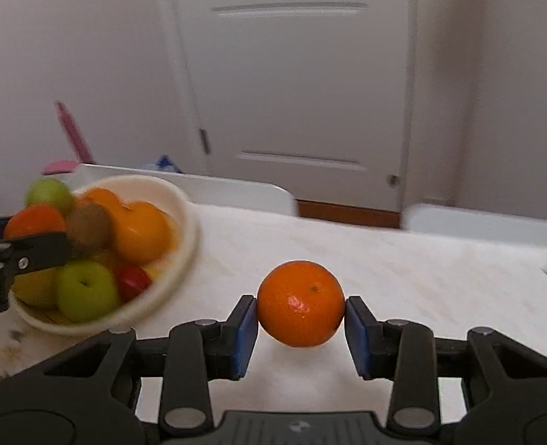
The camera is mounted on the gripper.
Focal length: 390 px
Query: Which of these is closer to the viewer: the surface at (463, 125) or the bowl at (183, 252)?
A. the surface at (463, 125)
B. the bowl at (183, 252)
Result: B
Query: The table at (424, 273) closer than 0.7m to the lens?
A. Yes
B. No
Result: A
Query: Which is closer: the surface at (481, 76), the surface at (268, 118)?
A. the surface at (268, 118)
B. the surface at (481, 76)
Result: B
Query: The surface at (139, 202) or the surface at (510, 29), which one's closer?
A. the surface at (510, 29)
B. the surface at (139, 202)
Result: B
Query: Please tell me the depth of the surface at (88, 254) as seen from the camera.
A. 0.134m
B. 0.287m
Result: B
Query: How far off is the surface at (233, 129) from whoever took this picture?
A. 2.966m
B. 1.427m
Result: B
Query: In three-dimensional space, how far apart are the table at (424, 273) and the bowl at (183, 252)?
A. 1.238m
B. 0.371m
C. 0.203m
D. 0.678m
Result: C
